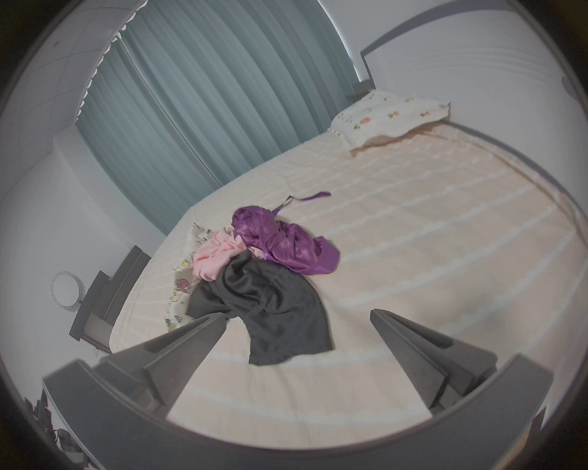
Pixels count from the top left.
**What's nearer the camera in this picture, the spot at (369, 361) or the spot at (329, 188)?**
the spot at (369, 361)

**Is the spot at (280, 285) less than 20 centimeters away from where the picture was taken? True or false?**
false

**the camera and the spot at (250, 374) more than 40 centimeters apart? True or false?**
false

